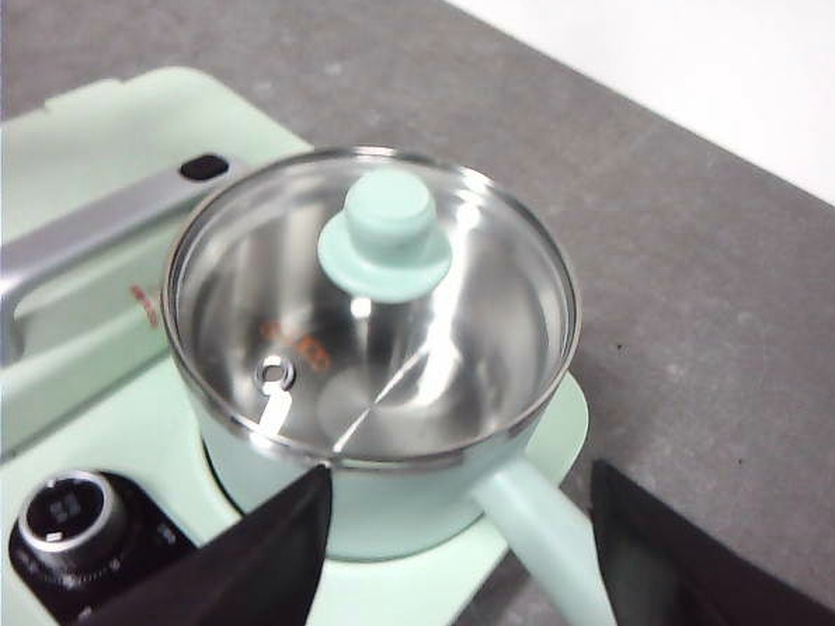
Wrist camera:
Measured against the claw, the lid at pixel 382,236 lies left.
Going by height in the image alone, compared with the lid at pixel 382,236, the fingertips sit lower.
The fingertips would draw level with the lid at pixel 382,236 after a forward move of 0.10 m.
